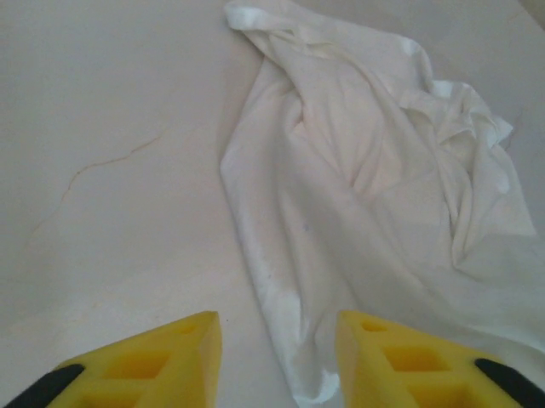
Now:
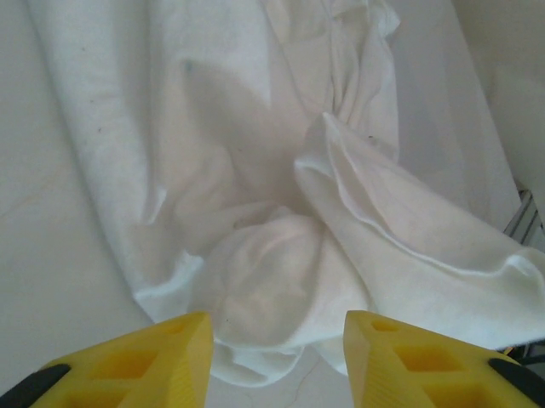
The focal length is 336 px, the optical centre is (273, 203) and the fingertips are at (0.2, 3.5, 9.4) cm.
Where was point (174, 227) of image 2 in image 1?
[316, 349]
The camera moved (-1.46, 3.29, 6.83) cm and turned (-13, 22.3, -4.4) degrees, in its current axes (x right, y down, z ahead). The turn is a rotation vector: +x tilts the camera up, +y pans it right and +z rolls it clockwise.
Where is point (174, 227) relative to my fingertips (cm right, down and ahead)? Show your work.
Same point in image 1: (316, 349)
Lens distortion: too large to triangulate
Estimated depth ≈ 18.7 cm
Right of the camera = (x - centre x) * depth / focal length = (174 - 273) * 18.7 / 336 = -5.5 cm
Down from the camera = (y - centre y) * depth / focal length = (227 - 203) * 18.7 / 336 = 1.3 cm
From the fingertips = (right, down, depth) - fingertips = (-5.5, 1.3, 18.7) - (0.2, 3.5, 9.4) = (-5.7, -2.2, 9.3) cm
Between the fingers? no
